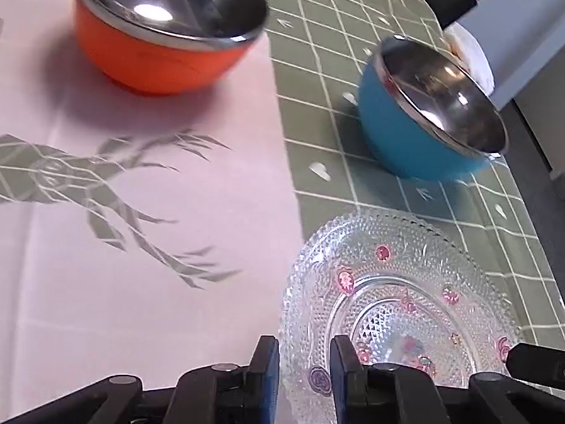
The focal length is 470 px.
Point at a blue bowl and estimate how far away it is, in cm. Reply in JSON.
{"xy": [429, 123], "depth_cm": 30.2}
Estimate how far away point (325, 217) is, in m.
0.307
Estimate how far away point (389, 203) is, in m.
0.349
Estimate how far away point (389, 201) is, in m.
0.350
